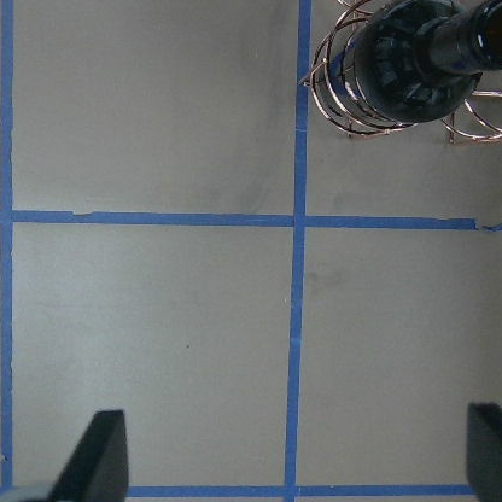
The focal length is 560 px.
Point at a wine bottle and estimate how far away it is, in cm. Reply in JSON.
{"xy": [415, 60], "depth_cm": 28.3}
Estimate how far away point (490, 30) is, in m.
0.217
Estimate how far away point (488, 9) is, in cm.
21.6
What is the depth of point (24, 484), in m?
0.478
